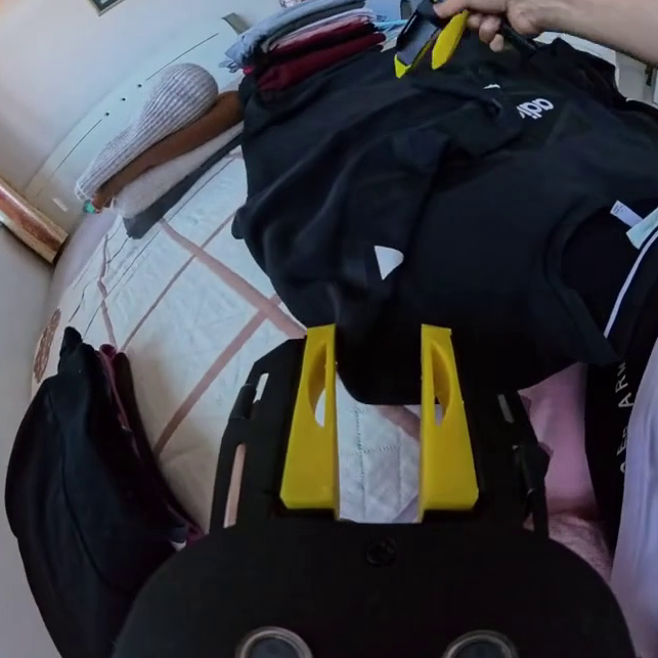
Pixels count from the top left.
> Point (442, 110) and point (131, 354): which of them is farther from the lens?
Point (131, 354).
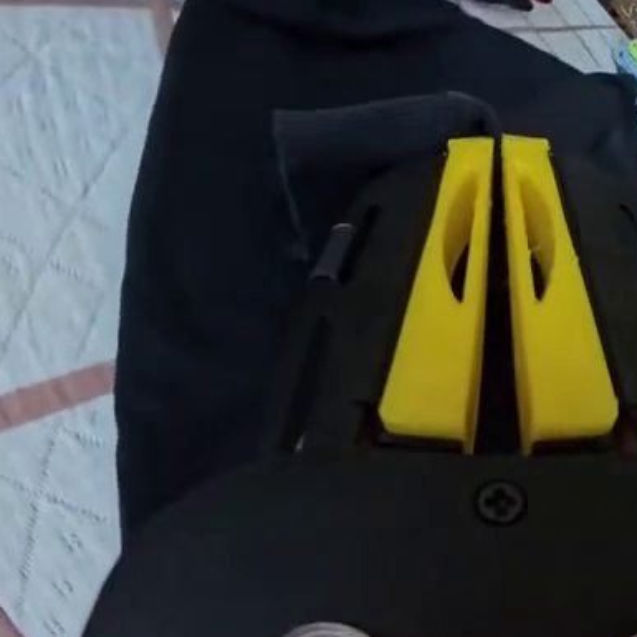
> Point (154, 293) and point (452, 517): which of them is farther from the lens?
Point (154, 293).
